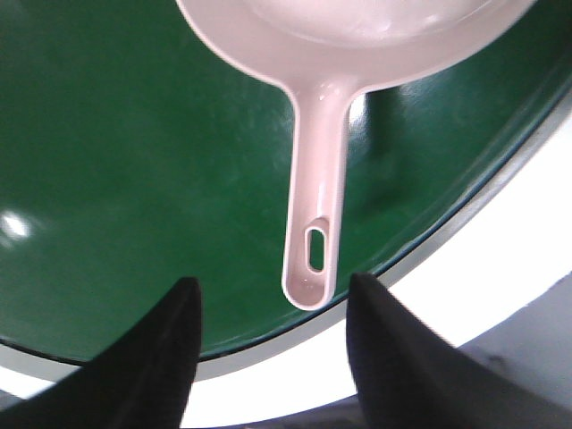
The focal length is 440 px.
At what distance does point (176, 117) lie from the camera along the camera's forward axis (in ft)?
1.20

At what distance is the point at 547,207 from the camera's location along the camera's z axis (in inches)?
9.09

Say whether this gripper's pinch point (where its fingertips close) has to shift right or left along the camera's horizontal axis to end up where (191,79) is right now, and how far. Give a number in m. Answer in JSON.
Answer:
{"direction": "left", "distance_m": 0.065}

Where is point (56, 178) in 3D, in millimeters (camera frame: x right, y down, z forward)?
(-231, -18, 471)

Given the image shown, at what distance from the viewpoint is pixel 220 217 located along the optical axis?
1.285 feet

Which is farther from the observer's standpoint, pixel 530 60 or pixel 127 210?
pixel 127 210

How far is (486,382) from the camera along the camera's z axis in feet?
0.23

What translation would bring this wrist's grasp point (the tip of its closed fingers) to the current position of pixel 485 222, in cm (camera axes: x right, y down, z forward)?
(11.8, -1.5, 12.8)

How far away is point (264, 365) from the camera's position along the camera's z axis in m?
0.39

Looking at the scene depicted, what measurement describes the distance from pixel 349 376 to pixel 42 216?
384mm

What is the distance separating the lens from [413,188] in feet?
0.99

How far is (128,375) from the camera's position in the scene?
0.233 ft

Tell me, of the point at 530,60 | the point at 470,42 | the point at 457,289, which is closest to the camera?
the point at 470,42

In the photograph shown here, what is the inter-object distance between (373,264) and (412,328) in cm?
25.7

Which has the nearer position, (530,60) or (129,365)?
(129,365)

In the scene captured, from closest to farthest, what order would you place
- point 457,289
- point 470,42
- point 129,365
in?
point 129,365
point 470,42
point 457,289

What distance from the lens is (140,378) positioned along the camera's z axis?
70mm

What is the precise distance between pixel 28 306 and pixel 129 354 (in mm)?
644

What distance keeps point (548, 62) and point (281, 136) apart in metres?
0.17

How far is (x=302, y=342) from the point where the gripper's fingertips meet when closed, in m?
0.26

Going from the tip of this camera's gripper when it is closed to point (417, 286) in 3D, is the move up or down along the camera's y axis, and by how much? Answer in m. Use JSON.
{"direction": "down", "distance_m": 0.029}

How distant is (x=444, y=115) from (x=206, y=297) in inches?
11.32

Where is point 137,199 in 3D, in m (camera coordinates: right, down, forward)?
(-0.133, 0.004, 0.429)

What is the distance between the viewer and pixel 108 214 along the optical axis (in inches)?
18.05

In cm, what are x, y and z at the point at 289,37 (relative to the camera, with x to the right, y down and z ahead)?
(0.9, -10.1, 28.3)

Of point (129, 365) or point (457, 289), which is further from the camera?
point (457, 289)

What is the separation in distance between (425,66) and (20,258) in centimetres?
56.2
